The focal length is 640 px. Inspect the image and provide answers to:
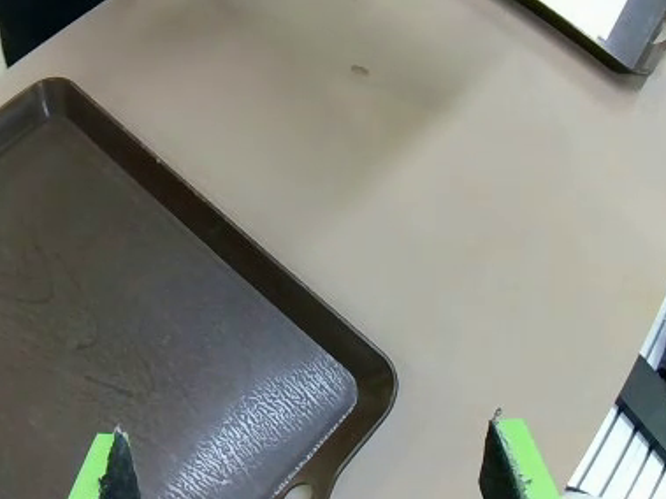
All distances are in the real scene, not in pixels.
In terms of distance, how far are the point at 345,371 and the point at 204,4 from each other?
38.2 centimetres

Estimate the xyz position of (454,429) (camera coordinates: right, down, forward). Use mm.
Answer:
(91, 134, 458)

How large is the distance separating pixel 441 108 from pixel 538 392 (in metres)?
0.273

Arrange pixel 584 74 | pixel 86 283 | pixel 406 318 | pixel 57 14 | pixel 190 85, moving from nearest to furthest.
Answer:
1. pixel 86 283
2. pixel 406 318
3. pixel 190 85
4. pixel 584 74
5. pixel 57 14

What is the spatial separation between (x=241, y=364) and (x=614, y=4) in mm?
621

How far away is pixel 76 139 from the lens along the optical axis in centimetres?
49.4

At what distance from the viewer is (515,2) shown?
0.670 metres

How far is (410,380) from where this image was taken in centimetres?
46.8

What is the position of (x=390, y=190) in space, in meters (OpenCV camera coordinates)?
(0.049, -0.049, 0.534)

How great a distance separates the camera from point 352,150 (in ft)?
1.786

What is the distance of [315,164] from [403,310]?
14.3 cm

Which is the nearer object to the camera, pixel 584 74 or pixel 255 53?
pixel 255 53

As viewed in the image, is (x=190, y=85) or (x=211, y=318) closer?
(x=211, y=318)

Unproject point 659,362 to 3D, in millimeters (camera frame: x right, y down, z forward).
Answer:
(380, 131, 665)

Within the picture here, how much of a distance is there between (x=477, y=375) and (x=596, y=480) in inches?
10.35

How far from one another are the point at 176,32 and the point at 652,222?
0.497m

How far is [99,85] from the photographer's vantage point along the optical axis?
0.529 meters

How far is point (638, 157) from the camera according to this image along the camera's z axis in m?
0.606

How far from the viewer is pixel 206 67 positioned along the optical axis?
556 millimetres

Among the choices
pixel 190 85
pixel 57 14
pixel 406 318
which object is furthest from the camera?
pixel 57 14

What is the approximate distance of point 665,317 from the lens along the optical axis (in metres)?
0.684

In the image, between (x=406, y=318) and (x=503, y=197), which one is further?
(x=503, y=197)

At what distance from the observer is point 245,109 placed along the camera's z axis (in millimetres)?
543
